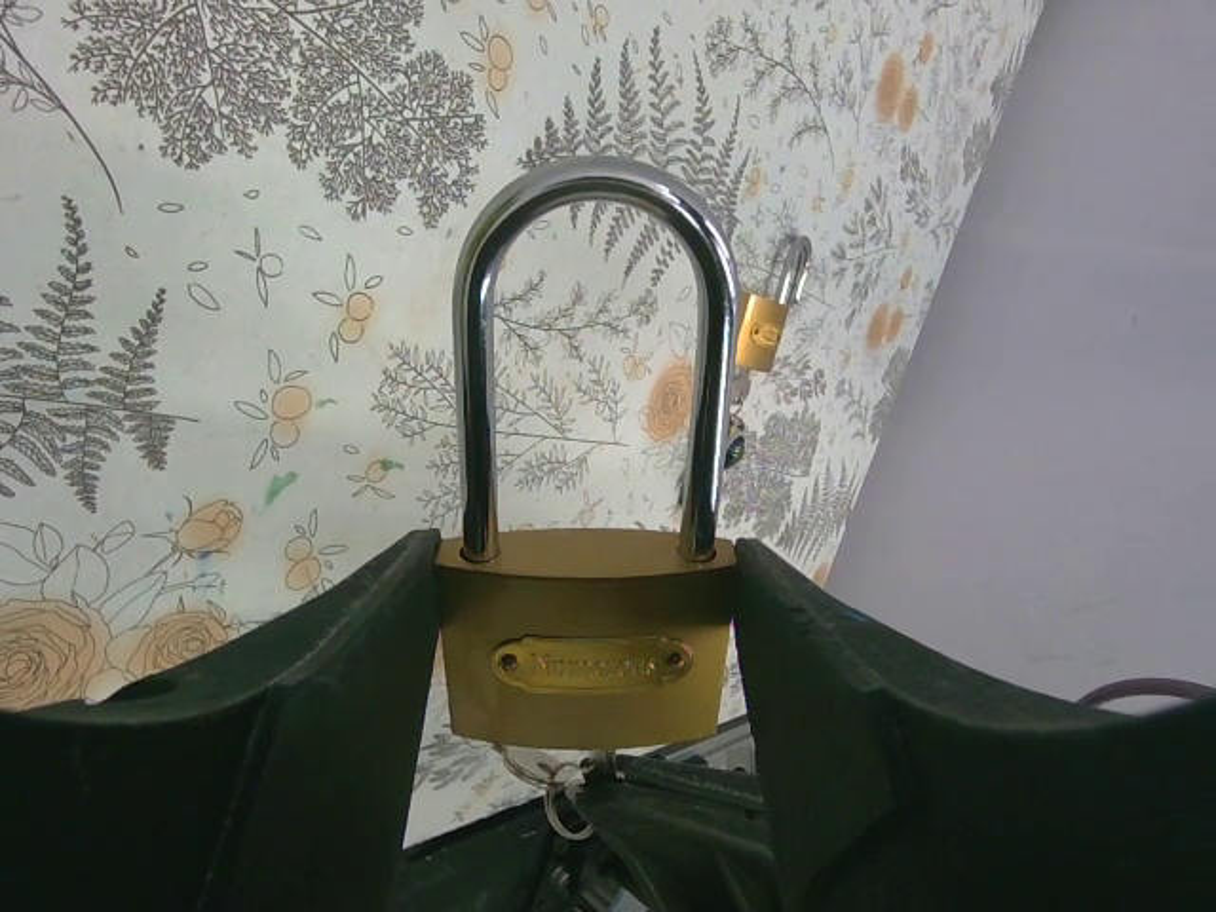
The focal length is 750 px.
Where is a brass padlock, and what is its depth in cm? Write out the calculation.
Position in the image: (584, 635)
Opposite edges: (583, 748), (591, 159)
Size in pixels = √((591 − 583)² + (748 − 159)²) = 589 px
Actual size ≈ 11.2 cm
Distance from the camera = focal length × actual size ÷ size in pixels = 750 × 11.2 ÷ 589 = 14.3 cm
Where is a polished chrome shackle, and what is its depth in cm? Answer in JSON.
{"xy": [567, 181], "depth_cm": 11.6}
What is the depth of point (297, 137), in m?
0.203
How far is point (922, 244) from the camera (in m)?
0.610
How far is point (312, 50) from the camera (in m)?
0.198
